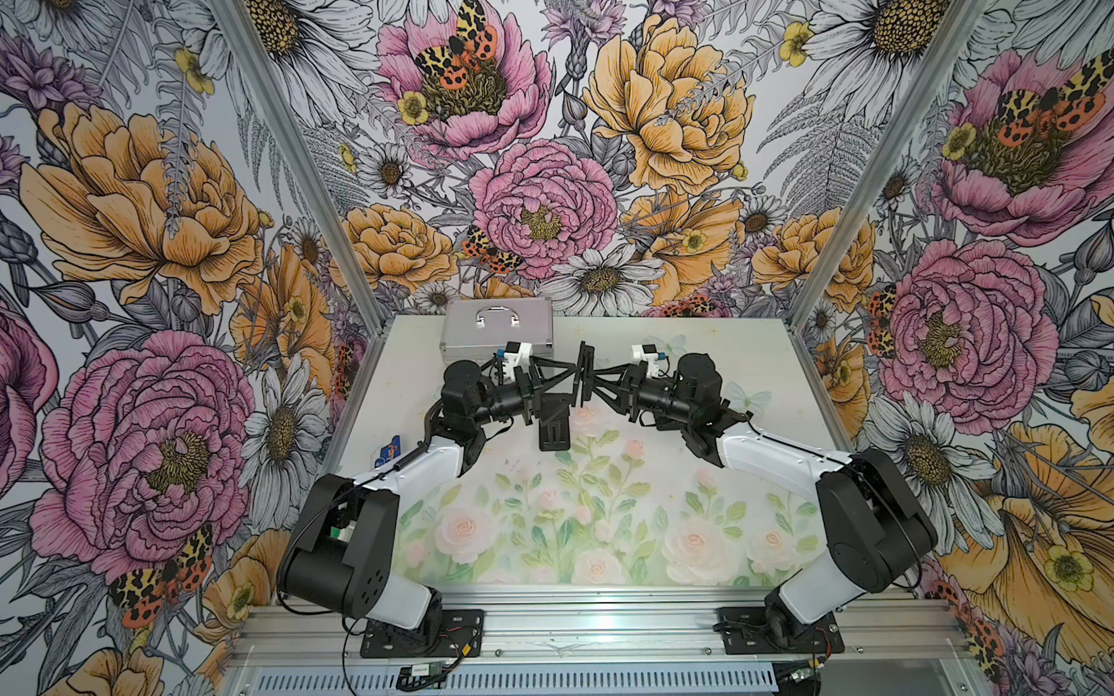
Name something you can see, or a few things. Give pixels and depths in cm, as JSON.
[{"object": "aluminium front rail", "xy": [341, 635], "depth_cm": 72.4}]
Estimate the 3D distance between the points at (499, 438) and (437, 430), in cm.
12.6
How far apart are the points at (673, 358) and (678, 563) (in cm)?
51.7
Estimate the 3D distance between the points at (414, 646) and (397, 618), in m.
0.144
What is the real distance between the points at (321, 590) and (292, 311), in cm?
65.2
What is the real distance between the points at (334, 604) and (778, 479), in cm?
52.8
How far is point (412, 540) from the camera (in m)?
0.864
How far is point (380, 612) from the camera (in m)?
0.539
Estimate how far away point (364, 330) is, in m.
1.229
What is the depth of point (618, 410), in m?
0.774
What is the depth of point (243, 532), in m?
0.761
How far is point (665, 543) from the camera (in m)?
0.855
